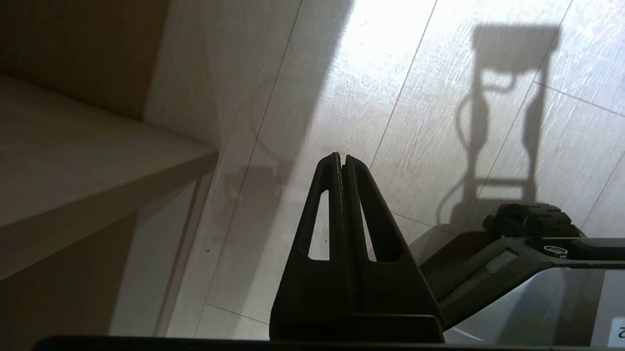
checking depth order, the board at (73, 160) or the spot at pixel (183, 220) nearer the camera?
I'd say the board at (73, 160).

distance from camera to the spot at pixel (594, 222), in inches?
It's roughly 20.7 in from the lens.

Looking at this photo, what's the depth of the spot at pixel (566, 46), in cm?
The spot at pixel (566, 46) sits about 47.3 cm away.

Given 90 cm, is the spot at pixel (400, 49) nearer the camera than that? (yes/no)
yes

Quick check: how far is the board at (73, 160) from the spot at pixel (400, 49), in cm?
I'd say 43.5 cm.

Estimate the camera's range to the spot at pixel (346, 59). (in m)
I'd say 0.482 m.

